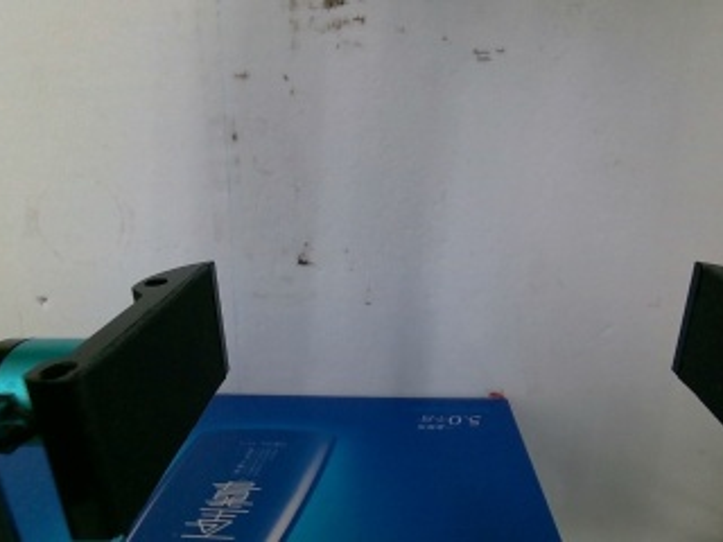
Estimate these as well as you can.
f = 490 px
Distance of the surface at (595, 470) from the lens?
28.1 cm from the camera.
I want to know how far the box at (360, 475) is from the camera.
About 20.8 cm from the camera.
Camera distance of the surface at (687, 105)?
The surface at (687, 105) sits about 24.0 cm away.
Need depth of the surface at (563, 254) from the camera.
Maybe 26.0 cm.
